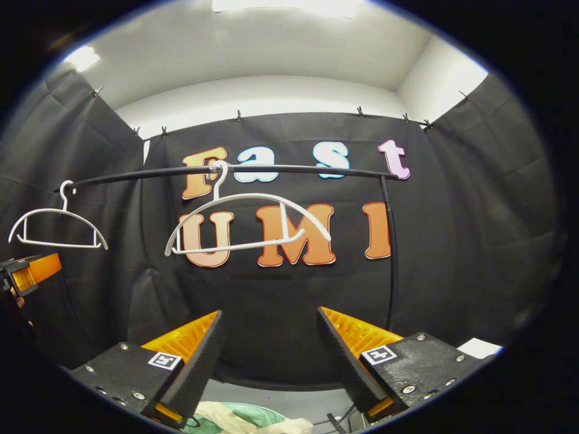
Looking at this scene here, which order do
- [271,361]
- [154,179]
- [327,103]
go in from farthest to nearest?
[327,103]
[154,179]
[271,361]

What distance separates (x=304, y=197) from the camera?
38.05 inches

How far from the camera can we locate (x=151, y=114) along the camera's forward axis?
1.299 meters

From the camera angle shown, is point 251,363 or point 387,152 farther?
point 387,152

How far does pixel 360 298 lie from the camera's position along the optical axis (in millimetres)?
872

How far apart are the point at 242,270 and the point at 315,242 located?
1.298ft

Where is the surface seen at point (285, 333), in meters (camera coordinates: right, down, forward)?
(0.001, 0.702, 0.859)

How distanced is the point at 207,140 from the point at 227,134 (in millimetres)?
139

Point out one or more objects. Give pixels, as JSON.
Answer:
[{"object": "green hamper", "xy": [263, 417]}]

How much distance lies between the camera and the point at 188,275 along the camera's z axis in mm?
941

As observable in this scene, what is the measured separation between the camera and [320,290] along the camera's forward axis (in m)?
0.888

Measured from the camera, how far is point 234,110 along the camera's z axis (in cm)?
128.4

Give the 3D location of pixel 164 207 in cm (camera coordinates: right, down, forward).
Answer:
(-76.3, -7.5, 100.9)

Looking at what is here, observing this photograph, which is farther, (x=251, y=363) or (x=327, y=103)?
(x=327, y=103)

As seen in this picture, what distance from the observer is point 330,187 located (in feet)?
3.216

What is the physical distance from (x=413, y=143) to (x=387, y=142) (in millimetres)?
257

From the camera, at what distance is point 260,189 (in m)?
0.986

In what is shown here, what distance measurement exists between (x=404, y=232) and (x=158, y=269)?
145.5 centimetres
